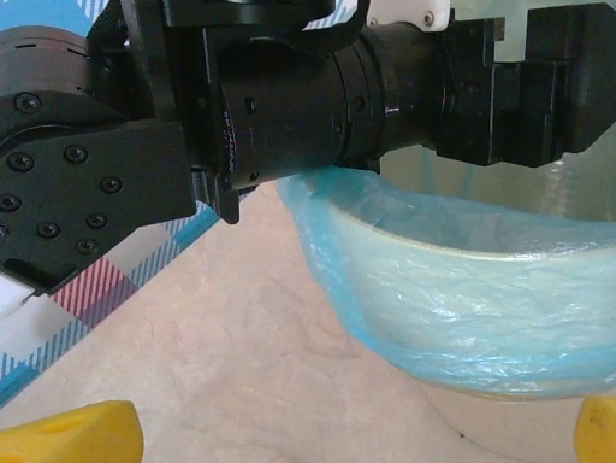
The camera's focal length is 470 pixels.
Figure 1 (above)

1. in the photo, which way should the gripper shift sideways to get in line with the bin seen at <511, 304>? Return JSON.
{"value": "right"}
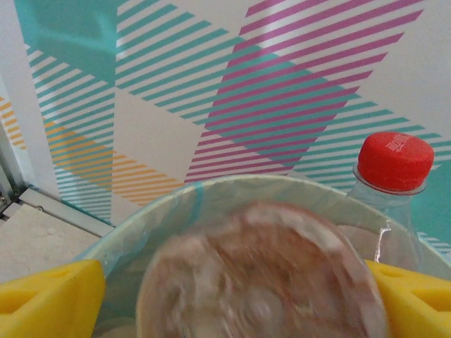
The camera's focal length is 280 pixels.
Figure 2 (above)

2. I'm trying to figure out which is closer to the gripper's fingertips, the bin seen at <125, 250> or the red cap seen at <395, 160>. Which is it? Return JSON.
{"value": "bin"}
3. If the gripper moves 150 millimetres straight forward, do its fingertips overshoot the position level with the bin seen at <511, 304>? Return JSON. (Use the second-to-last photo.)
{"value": true}
